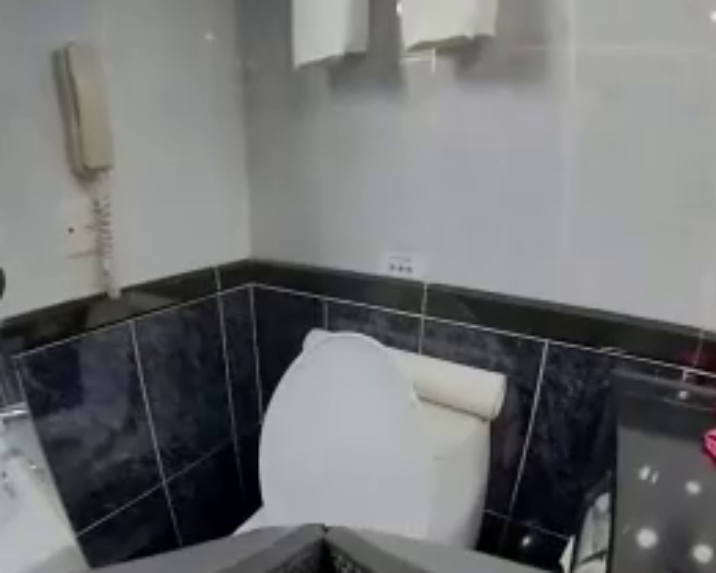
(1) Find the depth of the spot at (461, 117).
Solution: The camera is 26.5 inches from the spot at (461, 117).
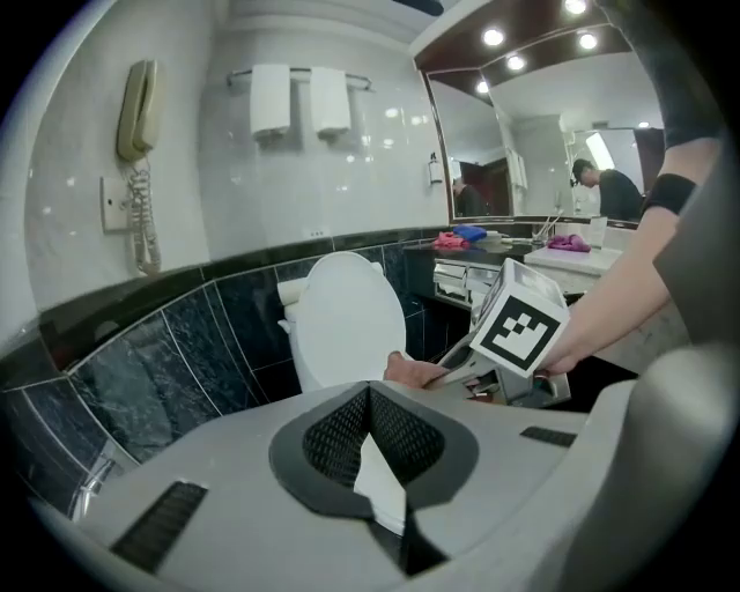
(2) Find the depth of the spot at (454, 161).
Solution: The camera is 31.9 inches from the spot at (454, 161).
